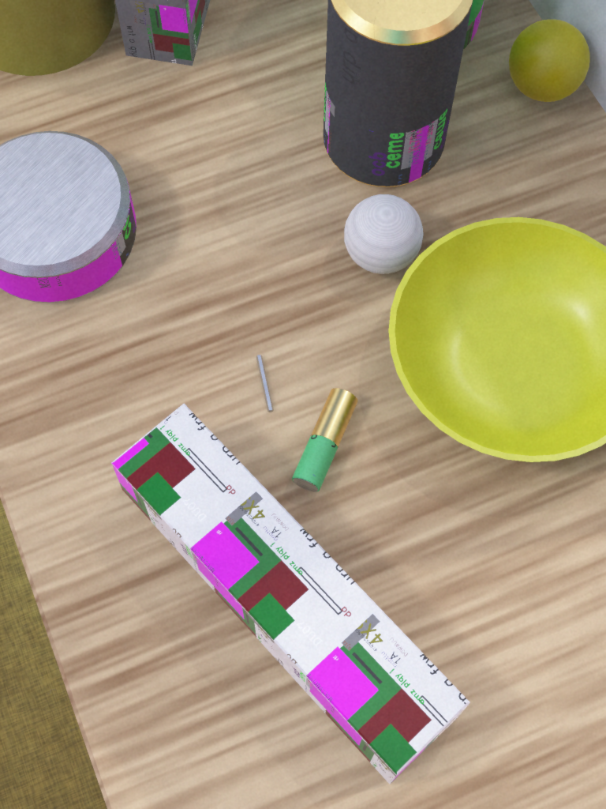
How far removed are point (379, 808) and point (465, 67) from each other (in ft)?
1.305

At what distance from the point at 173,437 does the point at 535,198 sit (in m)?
0.240

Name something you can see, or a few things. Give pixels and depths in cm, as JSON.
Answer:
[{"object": "box", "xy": [289, 592], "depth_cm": 51.7}, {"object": "can", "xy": [61, 216], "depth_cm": 59.4}]

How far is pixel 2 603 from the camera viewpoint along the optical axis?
1.337 m

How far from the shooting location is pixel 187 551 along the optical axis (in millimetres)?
539

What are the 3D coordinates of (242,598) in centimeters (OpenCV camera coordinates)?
(-2.6, 8.3, 51.6)

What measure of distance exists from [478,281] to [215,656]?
8.94 inches

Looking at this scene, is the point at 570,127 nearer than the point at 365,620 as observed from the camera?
No

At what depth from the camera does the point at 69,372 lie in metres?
0.600

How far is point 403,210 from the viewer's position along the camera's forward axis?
23.39 inches

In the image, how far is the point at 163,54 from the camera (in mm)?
668

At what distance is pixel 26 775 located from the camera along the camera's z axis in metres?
1.266

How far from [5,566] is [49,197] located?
83.2cm

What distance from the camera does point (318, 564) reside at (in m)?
0.522

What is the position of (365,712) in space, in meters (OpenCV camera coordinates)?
(0.026, 0.127, 0.498)

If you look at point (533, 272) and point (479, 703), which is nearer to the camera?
point (479, 703)

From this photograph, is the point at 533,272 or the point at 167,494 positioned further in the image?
the point at 533,272

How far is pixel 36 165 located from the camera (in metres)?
0.606
